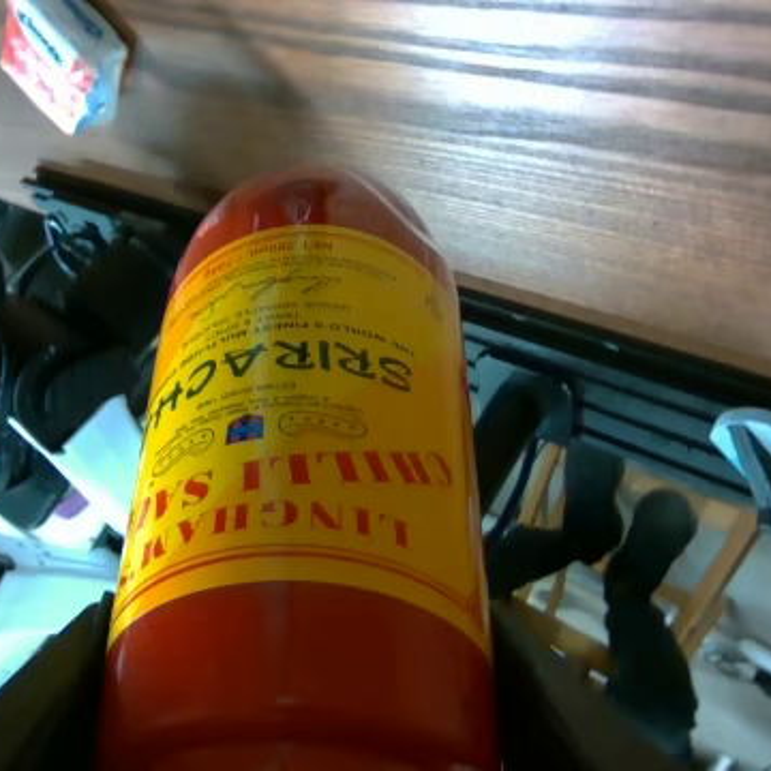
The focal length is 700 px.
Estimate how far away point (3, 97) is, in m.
0.474
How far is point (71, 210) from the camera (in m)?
0.478
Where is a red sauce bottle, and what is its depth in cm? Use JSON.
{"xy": [298, 656], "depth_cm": 6.9}
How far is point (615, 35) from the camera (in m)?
0.199
